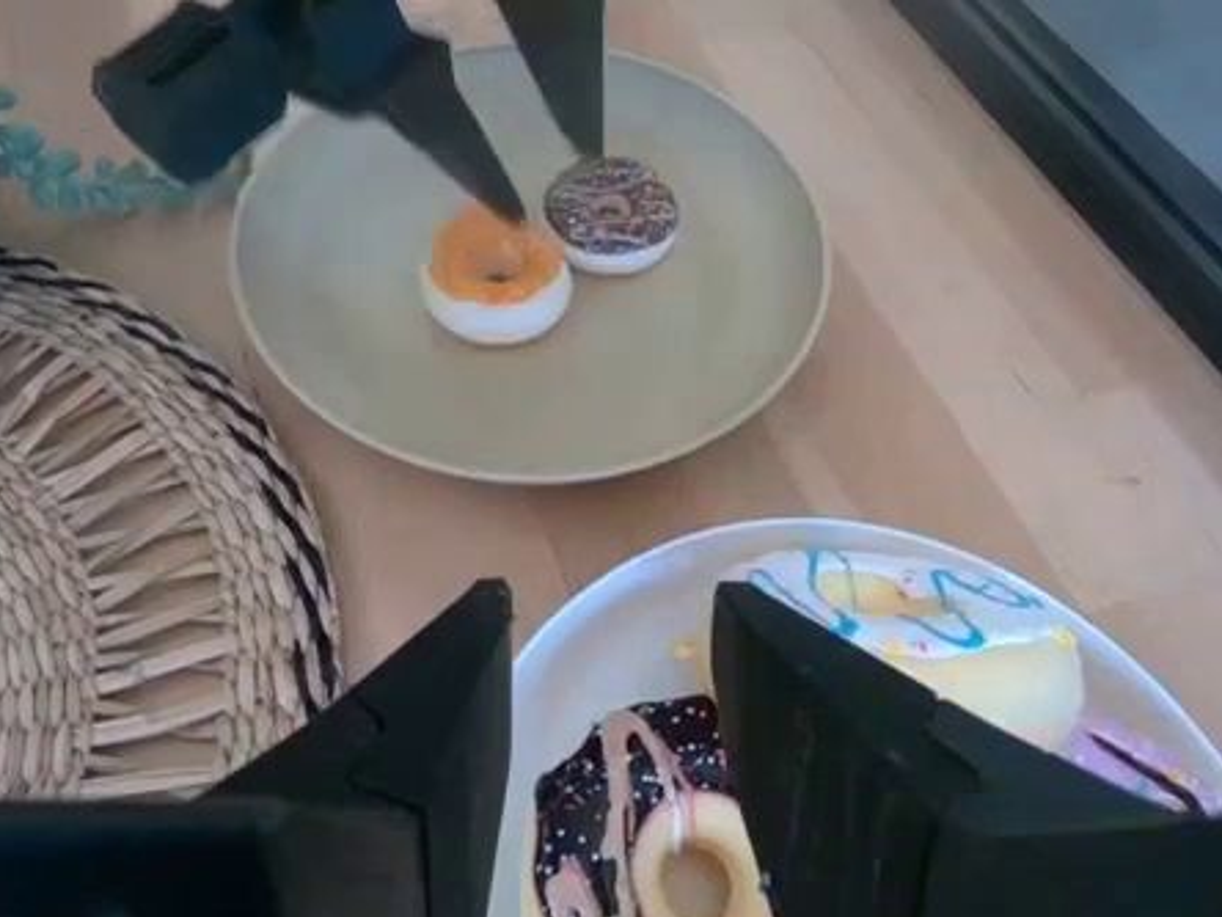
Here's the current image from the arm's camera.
Ignore everything else; how wide is the dark donut at pixel [609, 196]?

Approx. 46 mm.

When you look at this photo, can you tell me which of the two, the white plate at pixel [595, 665] or the dark donut at pixel [609, 196], is positioned farther away from the camera that took it?

The dark donut.

How far off is the orange donut at pixel [499, 260] from whoever took this picture?

Approx. 290 mm.

